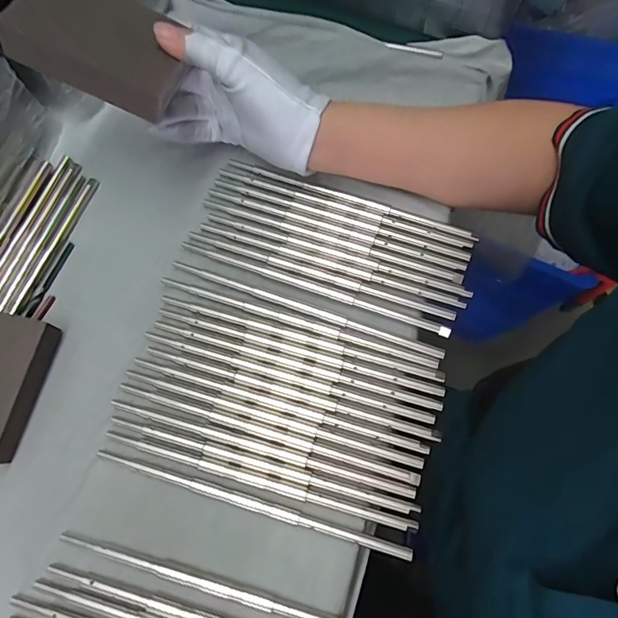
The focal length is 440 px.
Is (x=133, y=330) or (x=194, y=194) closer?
(x=133, y=330)

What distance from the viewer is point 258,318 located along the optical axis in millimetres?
326

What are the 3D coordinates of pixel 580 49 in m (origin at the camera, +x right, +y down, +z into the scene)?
(0.631, -0.603, 1.024)

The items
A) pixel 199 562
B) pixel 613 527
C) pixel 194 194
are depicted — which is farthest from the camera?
pixel 194 194

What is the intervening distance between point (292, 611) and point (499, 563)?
12.6 cm

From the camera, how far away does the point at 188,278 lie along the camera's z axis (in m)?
0.34

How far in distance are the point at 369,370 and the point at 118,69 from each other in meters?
0.26

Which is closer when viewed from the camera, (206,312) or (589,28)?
(206,312)

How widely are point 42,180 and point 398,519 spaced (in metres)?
0.38

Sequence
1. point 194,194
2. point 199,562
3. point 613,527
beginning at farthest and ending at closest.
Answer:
point 194,194
point 199,562
point 613,527

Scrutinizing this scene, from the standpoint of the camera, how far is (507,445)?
0.796 ft

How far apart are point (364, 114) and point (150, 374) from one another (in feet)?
0.79

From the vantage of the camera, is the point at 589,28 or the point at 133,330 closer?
the point at 133,330

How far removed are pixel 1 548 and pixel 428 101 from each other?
1.558ft

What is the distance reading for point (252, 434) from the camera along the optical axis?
11.76 inches

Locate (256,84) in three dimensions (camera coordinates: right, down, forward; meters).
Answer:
(-0.035, -0.148, 0.291)

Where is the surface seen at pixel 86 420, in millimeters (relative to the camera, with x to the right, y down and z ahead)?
(-156, 78, 308)

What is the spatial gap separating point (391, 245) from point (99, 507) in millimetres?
275

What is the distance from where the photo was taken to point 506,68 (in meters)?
0.40

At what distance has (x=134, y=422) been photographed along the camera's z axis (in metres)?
0.31

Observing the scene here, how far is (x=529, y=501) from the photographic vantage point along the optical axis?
0.719 ft

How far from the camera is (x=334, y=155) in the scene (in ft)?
1.06

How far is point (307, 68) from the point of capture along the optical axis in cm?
38.9
